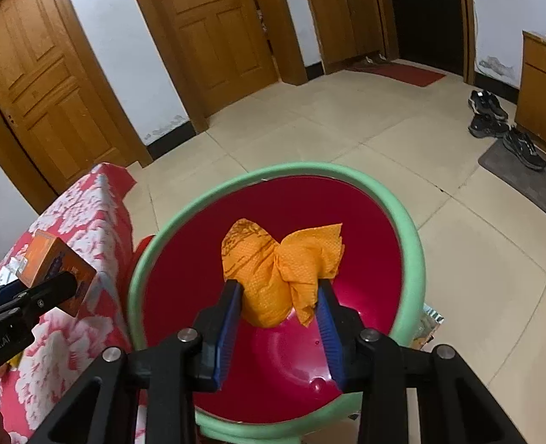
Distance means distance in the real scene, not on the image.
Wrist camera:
Distance from point (282,75) to point (279,218)?
Answer:
Around 2.102 m.
Estimate depth: point (442,128).
Answer:
Around 1.064 m.
Estimate depth: point (282,75).
Answer:
Around 1.984 m.
What distance is point (492,206) from the camera at?
Answer:
Around 0.698 m.
How far does the camera sit from point (279,218)?
Answer:
Around 0.301 m.
Checking: how far is point (202,358) from point (230,96)?
Answer:
Around 2.140 m.
At what distance from the camera does point (202,358) appear?
Answer:
Around 0.070 m.
